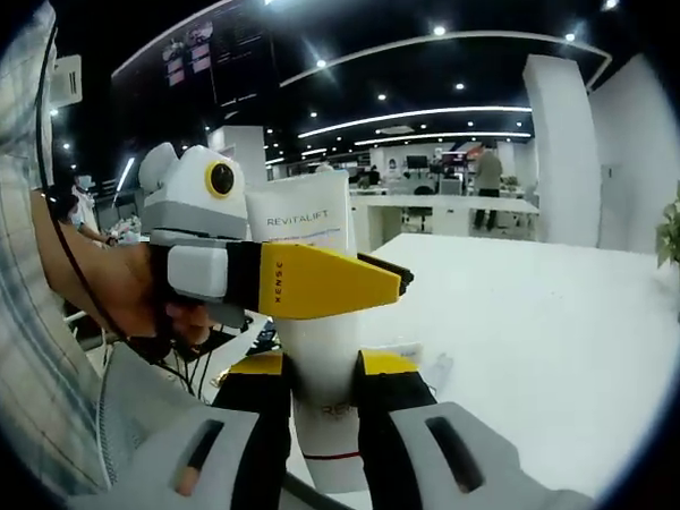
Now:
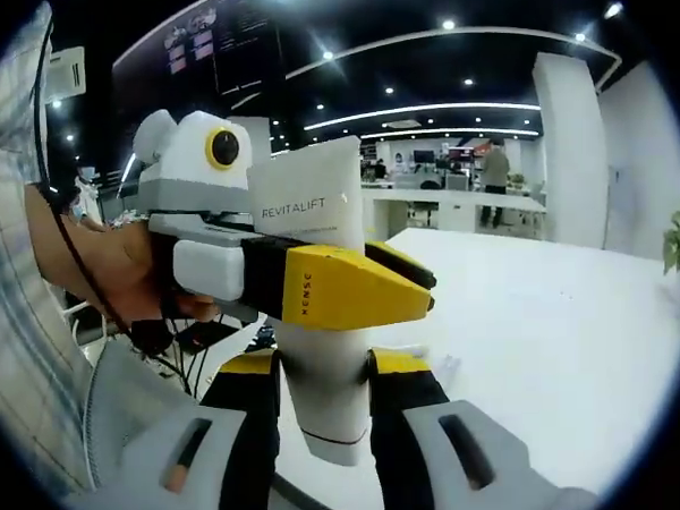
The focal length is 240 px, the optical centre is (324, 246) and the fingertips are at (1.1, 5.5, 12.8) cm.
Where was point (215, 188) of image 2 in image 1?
[214, 214]
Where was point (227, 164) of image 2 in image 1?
[224, 193]
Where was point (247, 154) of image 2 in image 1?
[241, 183]
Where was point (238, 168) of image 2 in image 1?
[234, 196]
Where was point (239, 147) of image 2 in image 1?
[234, 178]
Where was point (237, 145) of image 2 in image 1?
[232, 176]
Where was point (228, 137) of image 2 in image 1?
[224, 169]
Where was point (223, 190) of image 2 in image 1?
[221, 216]
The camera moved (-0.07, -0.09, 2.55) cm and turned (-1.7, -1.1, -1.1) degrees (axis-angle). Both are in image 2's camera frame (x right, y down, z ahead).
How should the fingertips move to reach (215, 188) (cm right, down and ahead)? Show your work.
Match in image 1: (214, 214)
Lens distortion: too large to triangulate
Estimated depth ≈ 13.3 cm
Right of the camera ≈ -6.7 cm
Down from the camera ≈ -3.5 cm
Offset = (right, down, depth) - fingertips = (-6.7, -3.5, 13.3) - (1.1, 5.5, 12.8) = (-7.8, -9.0, 0.5) cm
Between the fingers? no
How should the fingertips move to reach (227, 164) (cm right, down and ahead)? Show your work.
Match in image 1: (224, 193)
Lens distortion: too large to triangulate
Estimated depth ≈ 13.7 cm
Right of the camera ≈ -6.2 cm
Down from the camera ≈ -5.2 cm
Offset = (right, down, depth) - fingertips = (-6.2, -5.2, 13.7) - (1.1, 5.5, 12.8) = (-7.3, -10.7, 0.9) cm
Between the fingers? no
